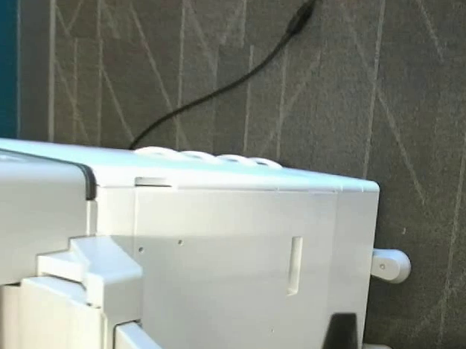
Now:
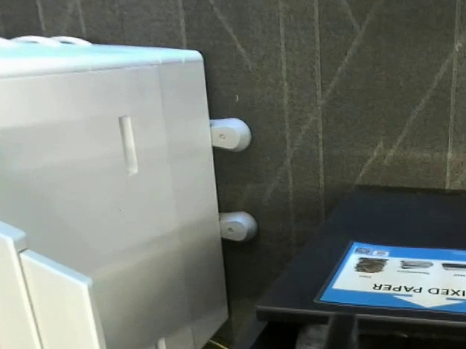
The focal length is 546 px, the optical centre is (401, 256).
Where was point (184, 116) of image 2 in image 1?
[351, 242]
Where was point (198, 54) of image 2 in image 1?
[376, 185]
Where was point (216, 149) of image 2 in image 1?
[373, 279]
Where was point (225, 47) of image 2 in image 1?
[402, 181]
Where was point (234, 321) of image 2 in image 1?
out of view
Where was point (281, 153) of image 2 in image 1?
[437, 292]
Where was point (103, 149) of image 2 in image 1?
[270, 267]
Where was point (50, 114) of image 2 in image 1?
[232, 228]
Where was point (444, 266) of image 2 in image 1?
out of view
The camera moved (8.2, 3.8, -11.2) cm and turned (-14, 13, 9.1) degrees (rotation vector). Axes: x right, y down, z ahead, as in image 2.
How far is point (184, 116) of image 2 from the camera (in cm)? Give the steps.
In image 1: (351, 242)
Lens distortion: small
Corrected for the turn = (351, 242) rotated by (14, -13, -9.1) degrees = (204, 120)
Disparity in x = 204 - 184 = 20 px
Pixels from centre = 204 - 401 = -197 px
Depth = (focal length × move right - pixels from centre × move ahead) / disparity = (546 × 8.2 - (-197) × (-11.2)) / 20 = (4477.2 - 2206.4) / 20 = 2270.8 / 20 = 113.5 cm
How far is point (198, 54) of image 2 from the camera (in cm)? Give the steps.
In image 1: (376, 185)
Lens distortion: small
Corrected for the turn = (376, 185) rotated by (14, -13, -9.1) degrees = (218, 52)
Disparity in x = 218 - 198 = 20 px
Pixels from centre = 218 - 401 = -183 px
Depth = (focal length × move right - pixels from centre × move ahead) / disparity = (546 × 8.2 - (-183) × (-11.2)) / 20 = (4477.2 - 2049.6) / 20 = 2427.6 / 20 = 121.4 cm
